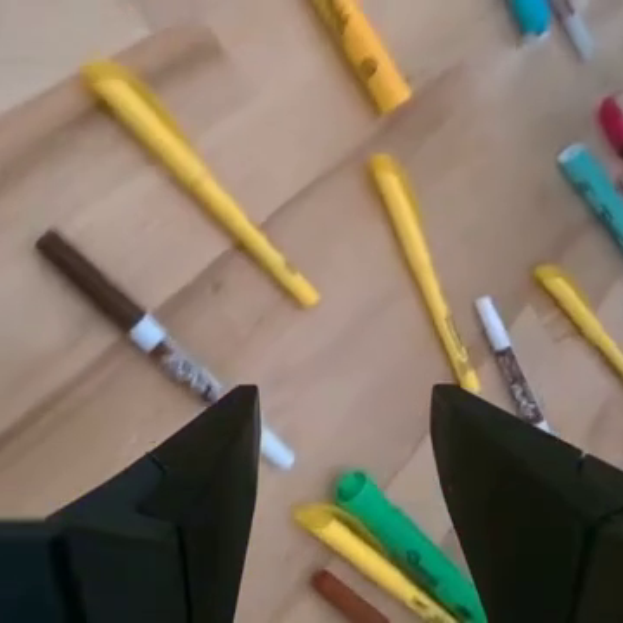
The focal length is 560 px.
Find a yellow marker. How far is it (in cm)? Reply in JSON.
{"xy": [142, 113], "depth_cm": 22.6}
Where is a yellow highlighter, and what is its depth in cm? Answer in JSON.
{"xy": [554, 279], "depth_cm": 34.3}
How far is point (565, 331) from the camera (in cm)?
35.5
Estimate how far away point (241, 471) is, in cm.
8.6
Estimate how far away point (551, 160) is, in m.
0.368
